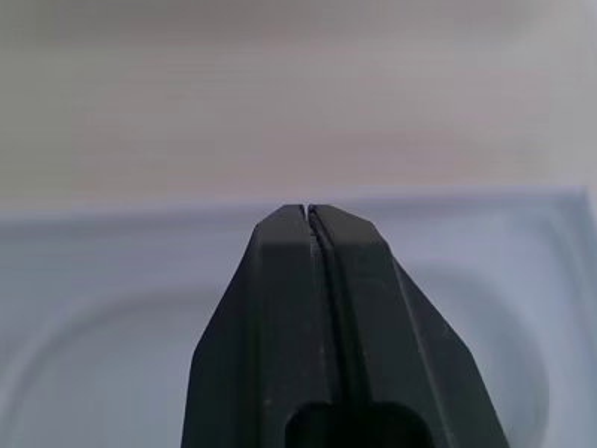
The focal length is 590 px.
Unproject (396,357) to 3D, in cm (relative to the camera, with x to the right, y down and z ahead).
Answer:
(1.0, 1.4, 6.2)

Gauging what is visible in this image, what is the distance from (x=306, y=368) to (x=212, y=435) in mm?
11

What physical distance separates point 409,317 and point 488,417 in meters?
0.013

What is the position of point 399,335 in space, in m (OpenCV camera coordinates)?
(0.011, 0.012, 0.065)

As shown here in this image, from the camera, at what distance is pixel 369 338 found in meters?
0.064

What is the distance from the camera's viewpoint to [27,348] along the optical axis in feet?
0.393

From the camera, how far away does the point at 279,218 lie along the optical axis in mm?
85

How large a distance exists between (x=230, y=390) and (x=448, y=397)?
0.022 meters

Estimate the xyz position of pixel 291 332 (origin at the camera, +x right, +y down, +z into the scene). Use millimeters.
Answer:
(-1, 12, 64)

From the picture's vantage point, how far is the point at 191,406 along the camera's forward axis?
0.062 m

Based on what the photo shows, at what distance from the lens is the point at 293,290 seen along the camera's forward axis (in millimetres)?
70

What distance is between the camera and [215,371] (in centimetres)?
6.4

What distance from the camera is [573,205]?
0.180 metres

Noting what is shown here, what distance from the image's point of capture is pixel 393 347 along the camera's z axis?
0.208 feet

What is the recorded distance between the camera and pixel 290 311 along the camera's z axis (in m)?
0.067
